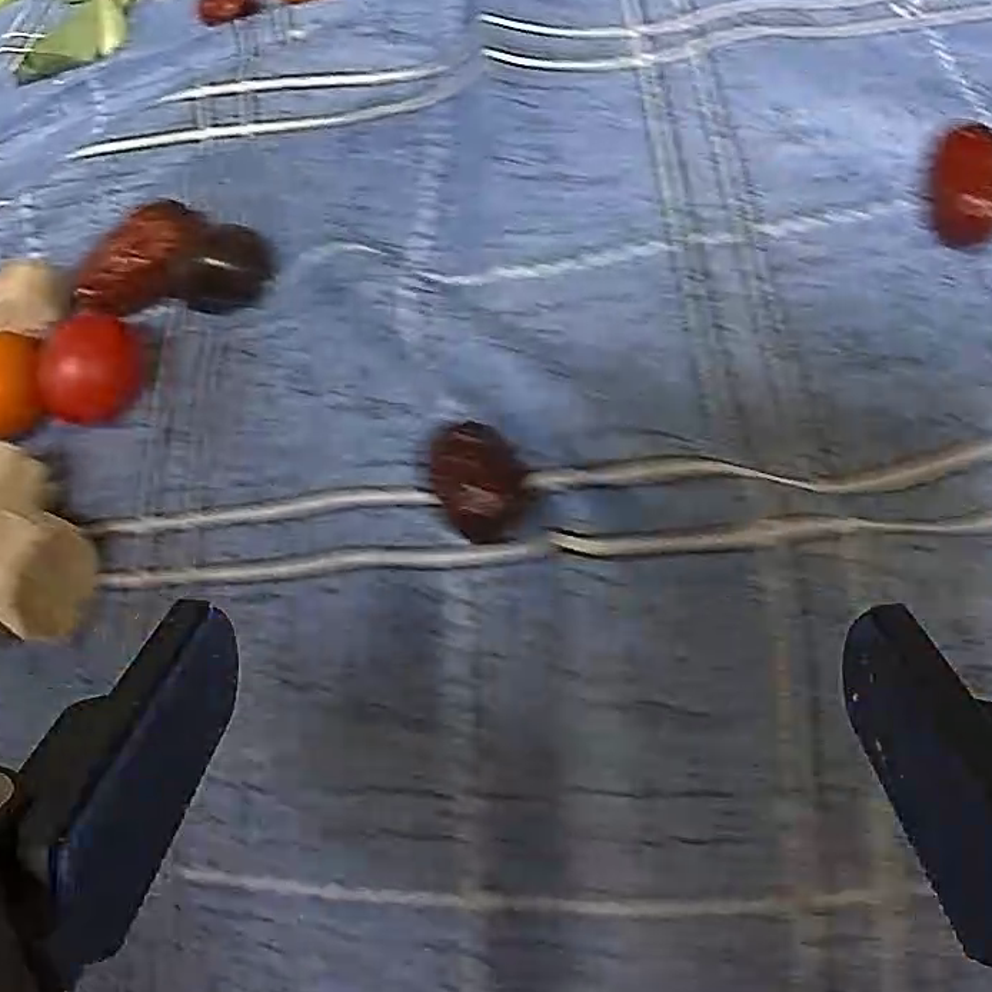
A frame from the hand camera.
Which direction, left or right, should a viewer glance to move from the small red tomato at [93, 360] over to the dark round fruit at [475, 470] in this picture? Answer: right
If you walked around to the far side and faced the camera, would the small red tomato at [93, 360] be on your right or left relative to the dark round fruit at [475, 470]? Answer: right
